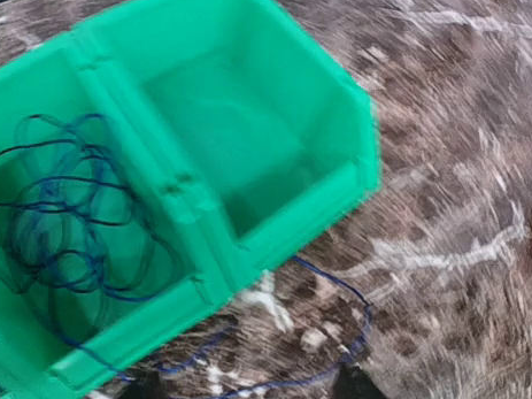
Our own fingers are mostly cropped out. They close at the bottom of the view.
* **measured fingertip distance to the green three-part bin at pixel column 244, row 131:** 21.4 cm
